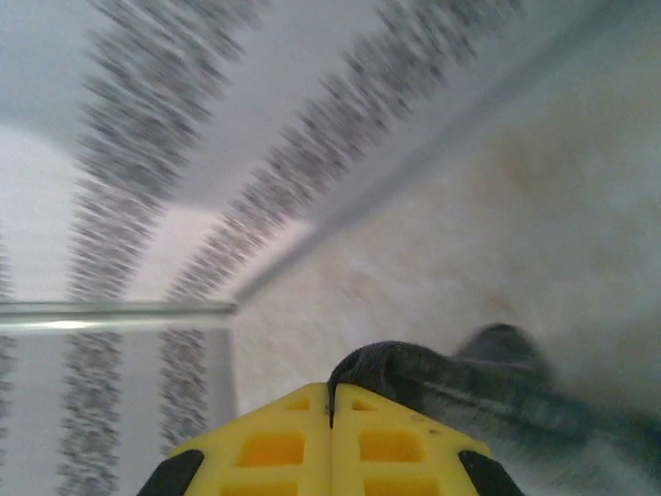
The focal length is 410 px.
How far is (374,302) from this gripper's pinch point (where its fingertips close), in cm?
29.1

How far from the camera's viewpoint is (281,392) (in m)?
0.526

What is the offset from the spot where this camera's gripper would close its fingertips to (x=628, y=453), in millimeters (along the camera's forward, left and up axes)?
(98, -141, -60)

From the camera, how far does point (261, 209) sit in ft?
1.354

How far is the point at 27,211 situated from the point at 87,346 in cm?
33.6

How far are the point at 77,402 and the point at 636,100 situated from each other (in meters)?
0.719

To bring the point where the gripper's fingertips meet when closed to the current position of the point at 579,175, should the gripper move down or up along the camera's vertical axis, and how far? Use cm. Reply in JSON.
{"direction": "up", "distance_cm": 8.0}

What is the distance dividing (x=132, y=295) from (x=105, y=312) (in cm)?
6.6

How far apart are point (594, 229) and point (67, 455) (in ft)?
2.248

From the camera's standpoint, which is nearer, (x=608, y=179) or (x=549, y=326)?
(x=608, y=179)

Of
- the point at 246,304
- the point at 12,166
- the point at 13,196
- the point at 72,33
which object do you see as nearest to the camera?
the point at 72,33

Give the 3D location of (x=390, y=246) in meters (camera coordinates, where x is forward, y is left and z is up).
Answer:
(0.368, -0.054, 0.005)

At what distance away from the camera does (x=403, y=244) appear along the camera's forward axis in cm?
35.5

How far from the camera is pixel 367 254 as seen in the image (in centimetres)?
39.6

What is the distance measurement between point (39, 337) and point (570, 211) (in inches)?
27.18

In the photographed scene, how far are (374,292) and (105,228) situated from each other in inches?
10.97

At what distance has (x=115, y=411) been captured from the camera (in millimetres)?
611

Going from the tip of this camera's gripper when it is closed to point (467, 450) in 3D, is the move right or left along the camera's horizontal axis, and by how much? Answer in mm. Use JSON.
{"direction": "right", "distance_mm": 21}

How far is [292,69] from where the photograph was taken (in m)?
0.250

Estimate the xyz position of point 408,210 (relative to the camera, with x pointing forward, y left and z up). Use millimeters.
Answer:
(351, -67, 36)

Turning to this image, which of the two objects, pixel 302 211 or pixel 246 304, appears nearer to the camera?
pixel 302 211

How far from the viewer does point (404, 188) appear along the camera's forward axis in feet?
1.178

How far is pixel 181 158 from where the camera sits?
0.320m

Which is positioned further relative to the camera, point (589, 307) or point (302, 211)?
point (302, 211)

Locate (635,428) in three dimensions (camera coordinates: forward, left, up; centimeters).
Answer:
(19.9, -15.1, -8.7)

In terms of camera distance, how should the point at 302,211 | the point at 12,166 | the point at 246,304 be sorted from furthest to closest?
the point at 246,304 > the point at 302,211 > the point at 12,166

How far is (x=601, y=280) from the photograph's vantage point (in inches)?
8.68
